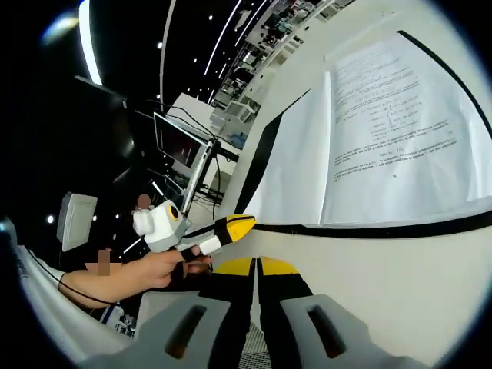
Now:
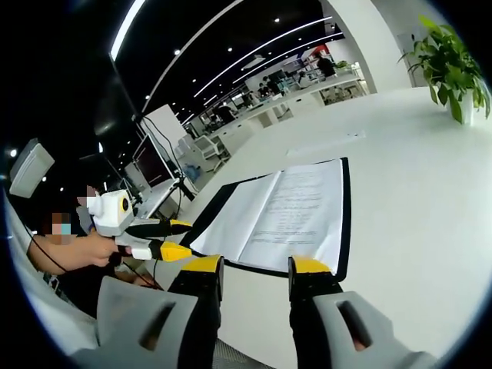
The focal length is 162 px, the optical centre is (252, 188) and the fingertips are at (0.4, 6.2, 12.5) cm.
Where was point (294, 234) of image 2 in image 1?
[413, 135]
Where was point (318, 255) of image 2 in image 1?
[478, 162]
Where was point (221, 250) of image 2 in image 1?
[286, 211]
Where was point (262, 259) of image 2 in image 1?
[368, 205]
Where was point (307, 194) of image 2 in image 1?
[389, 75]
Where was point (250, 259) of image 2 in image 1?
[348, 211]
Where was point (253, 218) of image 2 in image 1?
[322, 139]
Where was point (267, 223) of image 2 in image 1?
[350, 136]
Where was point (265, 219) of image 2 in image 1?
[344, 132]
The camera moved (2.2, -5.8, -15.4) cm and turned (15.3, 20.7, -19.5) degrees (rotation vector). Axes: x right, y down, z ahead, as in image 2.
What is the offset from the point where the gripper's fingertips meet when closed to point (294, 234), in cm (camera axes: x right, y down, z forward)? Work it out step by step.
Same point in image 1: (413, 135)
Lens distortion: too large to triangulate
Depth: about 27.2 cm
Right of the camera: about 7.4 cm
Down from the camera: about 8.1 cm
Offset = (right, down, depth) - fingertips = (7.4, 8.1, 27.2) - (0.4, 6.2, 12.5) = (7.0, 1.9, 14.7) cm
Would the fingertips close on that exact spot? no
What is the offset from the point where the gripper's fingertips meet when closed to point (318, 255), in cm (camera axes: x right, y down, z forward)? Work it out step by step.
Same point in image 1: (478, 162)
Lens distortion: too large to triangulate
Depth: about 21.1 cm
Right of the camera: about 9.7 cm
Down from the camera: about 10.0 cm
Offset = (right, down, depth) - fingertips = (9.7, 10.0, 21.1) - (0.4, 6.2, 12.5) = (9.3, 3.8, 8.6) cm
Would the fingertips close on that exact spot? no
